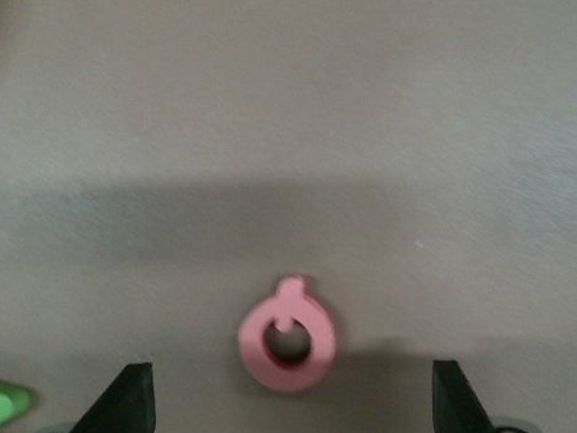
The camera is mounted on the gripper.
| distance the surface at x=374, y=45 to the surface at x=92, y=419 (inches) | 5.6 |
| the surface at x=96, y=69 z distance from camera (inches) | 7.4 |
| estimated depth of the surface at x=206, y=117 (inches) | 7.2 |
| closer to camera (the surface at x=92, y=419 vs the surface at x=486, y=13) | surface at x=92, y=419 |
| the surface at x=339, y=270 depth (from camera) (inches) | 6.9 |
